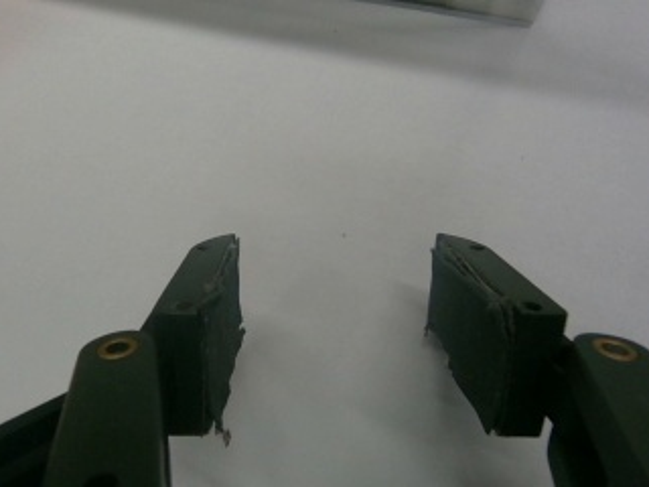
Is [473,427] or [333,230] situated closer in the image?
[473,427]

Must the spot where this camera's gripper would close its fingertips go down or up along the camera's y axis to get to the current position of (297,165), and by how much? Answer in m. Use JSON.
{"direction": "up", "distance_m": 0.033}

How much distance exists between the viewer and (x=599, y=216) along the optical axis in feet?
0.428

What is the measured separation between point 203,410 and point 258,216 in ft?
0.249

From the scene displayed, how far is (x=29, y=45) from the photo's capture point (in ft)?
0.667

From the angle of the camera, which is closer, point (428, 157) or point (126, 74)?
point (428, 157)

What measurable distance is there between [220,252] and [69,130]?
0.396 ft

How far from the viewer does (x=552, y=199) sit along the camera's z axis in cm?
13.5

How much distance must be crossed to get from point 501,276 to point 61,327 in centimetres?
11.5

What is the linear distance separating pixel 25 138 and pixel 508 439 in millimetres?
191

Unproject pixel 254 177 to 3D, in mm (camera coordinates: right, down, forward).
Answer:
(-24, -22, 147)

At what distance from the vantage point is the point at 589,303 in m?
0.116

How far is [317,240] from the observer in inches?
5.17

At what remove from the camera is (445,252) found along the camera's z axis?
9.1cm

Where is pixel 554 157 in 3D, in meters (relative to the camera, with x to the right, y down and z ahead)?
(0.072, -0.027, 0.143)

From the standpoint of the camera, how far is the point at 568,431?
0.066m

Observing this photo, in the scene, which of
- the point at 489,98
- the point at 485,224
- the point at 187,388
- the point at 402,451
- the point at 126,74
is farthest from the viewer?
the point at 126,74

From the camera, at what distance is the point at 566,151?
0.474ft

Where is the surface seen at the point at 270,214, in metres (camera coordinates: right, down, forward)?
(-0.017, -0.009, 0.138)

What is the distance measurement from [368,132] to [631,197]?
81 mm

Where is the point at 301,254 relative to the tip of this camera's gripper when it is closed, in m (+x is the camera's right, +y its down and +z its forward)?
(-0.009, -0.003, 0.016)

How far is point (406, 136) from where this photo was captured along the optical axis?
152mm

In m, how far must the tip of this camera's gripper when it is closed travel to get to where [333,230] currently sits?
0.023

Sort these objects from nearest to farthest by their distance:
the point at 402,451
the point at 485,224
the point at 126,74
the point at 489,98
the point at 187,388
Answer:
1. the point at 187,388
2. the point at 402,451
3. the point at 485,224
4. the point at 489,98
5. the point at 126,74

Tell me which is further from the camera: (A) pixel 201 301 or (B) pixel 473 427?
(B) pixel 473 427

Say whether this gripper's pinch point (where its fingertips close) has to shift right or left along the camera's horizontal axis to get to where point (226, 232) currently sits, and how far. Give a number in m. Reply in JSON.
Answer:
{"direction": "left", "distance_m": 0.032}

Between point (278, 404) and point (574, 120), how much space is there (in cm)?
13.2
